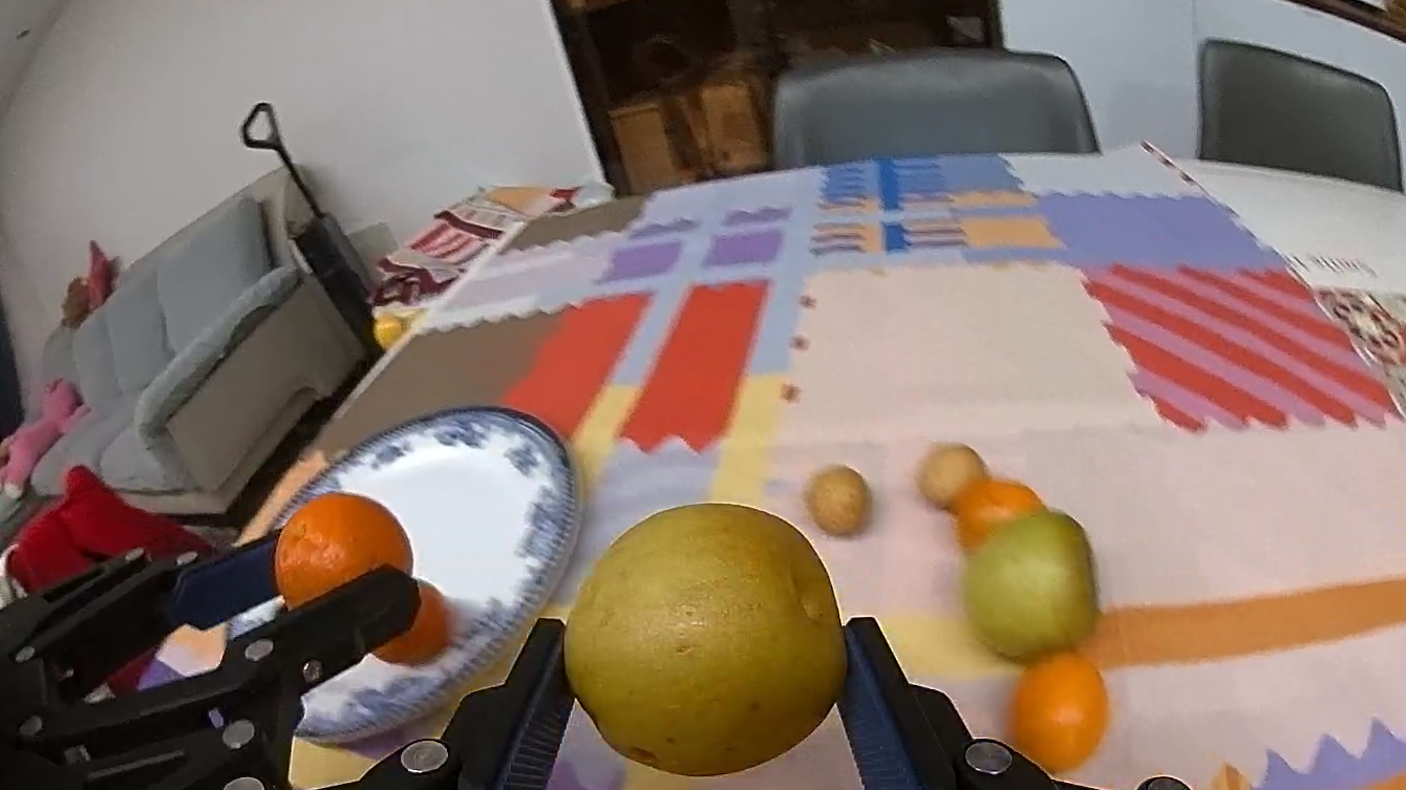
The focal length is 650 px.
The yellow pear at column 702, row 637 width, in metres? 0.047 metres.
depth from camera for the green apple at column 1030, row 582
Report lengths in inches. 6.8 inches.
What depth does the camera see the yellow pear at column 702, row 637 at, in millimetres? 95 millimetres.
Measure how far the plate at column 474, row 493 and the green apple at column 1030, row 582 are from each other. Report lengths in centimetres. 26.9 centimetres.
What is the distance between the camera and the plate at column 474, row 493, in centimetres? 32.8 centimetres.
